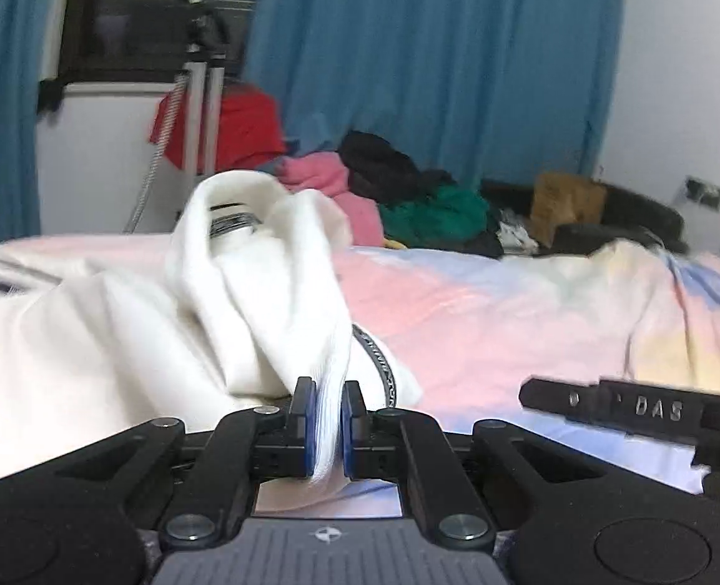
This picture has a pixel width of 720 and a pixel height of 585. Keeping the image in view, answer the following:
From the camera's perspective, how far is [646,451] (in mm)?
358

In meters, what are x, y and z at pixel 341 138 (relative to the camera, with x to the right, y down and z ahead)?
(-0.064, -0.598, 1.774)

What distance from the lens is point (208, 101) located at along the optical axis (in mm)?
1282

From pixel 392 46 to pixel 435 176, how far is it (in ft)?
1.94

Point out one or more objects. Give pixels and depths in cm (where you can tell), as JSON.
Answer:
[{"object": "white garment", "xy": [87, 338]}, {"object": "cardboard box", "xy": [568, 207], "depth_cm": 173.2}, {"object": "pastel bedspread", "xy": [543, 319], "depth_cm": 58.6}, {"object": "tripod-like stand", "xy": [200, 107]}]

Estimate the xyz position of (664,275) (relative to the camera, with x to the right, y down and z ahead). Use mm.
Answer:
(612, -30, 799)

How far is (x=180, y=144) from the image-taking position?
4.554ft

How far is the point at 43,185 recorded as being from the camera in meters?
1.60

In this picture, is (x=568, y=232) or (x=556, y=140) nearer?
(x=568, y=232)

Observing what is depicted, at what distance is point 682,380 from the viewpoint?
1.609ft

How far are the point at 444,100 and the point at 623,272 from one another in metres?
1.27

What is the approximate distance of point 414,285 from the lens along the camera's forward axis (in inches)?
24.17

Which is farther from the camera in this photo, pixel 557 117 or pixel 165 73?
pixel 557 117

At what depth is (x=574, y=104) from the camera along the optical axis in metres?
1.92

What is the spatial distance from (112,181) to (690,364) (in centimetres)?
193.0

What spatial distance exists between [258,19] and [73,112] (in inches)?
32.70

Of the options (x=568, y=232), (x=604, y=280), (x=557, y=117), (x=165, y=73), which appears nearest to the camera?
(x=604, y=280)

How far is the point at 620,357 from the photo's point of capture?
53.1 centimetres
